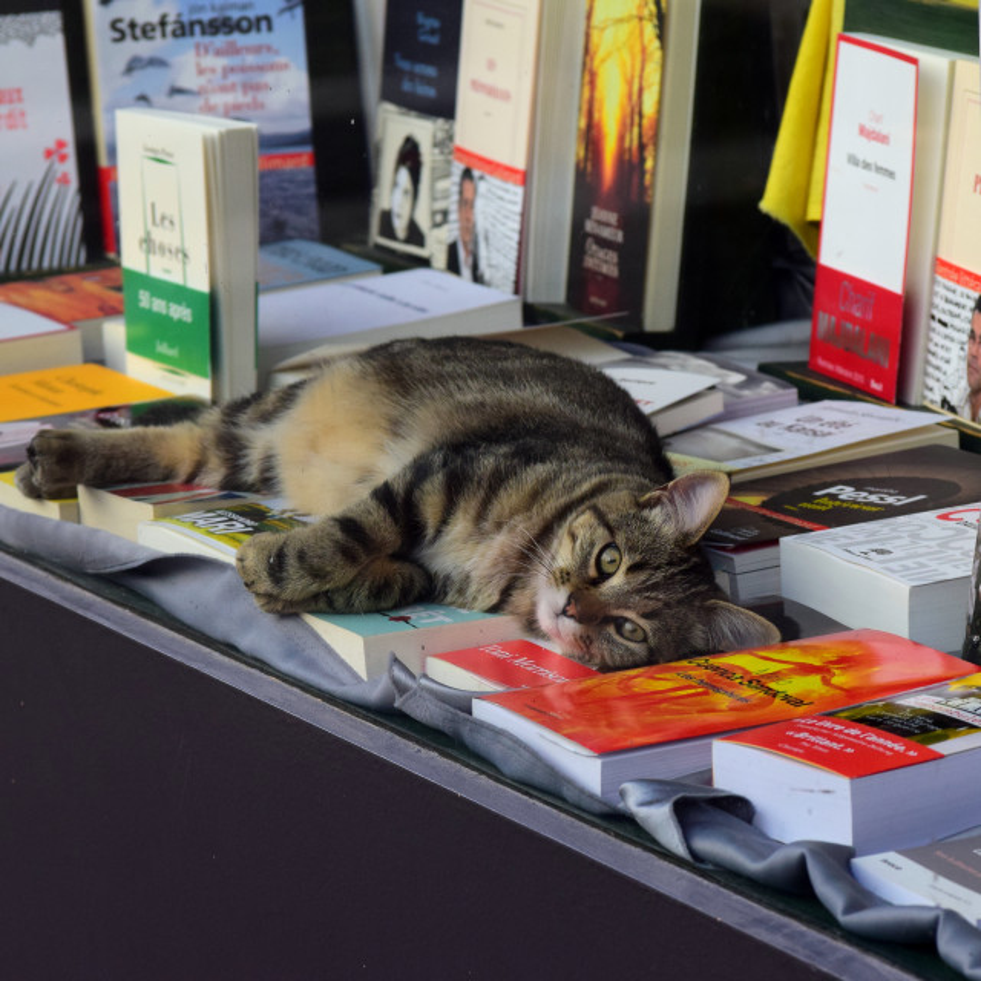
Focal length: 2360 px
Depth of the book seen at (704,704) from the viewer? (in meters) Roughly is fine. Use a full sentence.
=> By my estimate, the book seen at (704,704) is 0.9 metres from the camera.
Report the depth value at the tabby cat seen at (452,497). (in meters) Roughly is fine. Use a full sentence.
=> The camera is separated from the tabby cat seen at (452,497) by 1.0 metres.
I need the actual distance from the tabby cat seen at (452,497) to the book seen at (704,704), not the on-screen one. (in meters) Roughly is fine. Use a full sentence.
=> From the tabby cat seen at (452,497) to the book seen at (704,704) it is 0.2 metres.
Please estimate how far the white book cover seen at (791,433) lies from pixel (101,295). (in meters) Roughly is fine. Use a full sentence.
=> The direct distance between the white book cover seen at (791,433) and pixel (101,295) works out to 0.4 metres.
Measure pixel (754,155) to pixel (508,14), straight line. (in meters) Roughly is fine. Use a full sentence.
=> The straight-line distance between pixel (754,155) and pixel (508,14) is 0.2 metres.
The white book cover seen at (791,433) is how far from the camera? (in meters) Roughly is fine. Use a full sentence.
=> Looking through the camera, the white book cover seen at (791,433) is about 1.1 metres away.
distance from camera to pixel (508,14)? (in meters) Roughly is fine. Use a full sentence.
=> The scene depth at pixel (508,14) is 1.4 metres.
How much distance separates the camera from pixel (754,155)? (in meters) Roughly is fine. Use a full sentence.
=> The camera is separated from pixel (754,155) by 1.3 metres.
